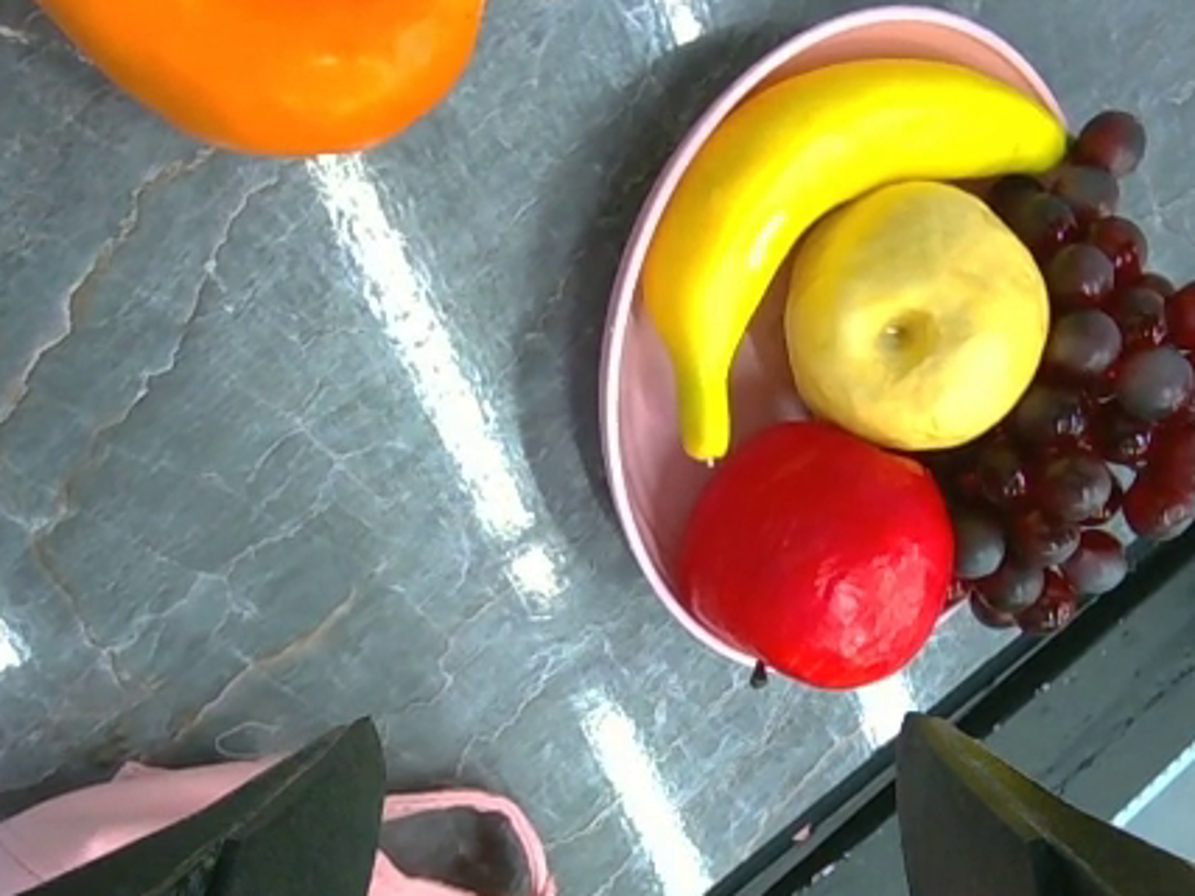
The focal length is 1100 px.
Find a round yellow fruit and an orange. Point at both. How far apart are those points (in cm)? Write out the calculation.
Round yellow fruit: pixel (916, 292), depth ≈ 28.2 cm
Orange: pixel (292, 43), depth ≈ 19.3 cm
Difference across the image ≈ 13.4 cm
Depth difference = 28.2 - 19.3 = 8.9 cm
Straight-line distance = sqrt(difference across the image^2 + depth difference^2) = sqrt(13.4^2 + 8.9^2) = 16.1 cm
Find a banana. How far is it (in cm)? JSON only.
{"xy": [835, 133], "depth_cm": 28.0}
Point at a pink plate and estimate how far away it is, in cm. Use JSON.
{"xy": [653, 477], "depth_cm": 31.4}
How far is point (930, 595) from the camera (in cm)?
30.3
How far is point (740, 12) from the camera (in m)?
0.30
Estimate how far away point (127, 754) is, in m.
0.28
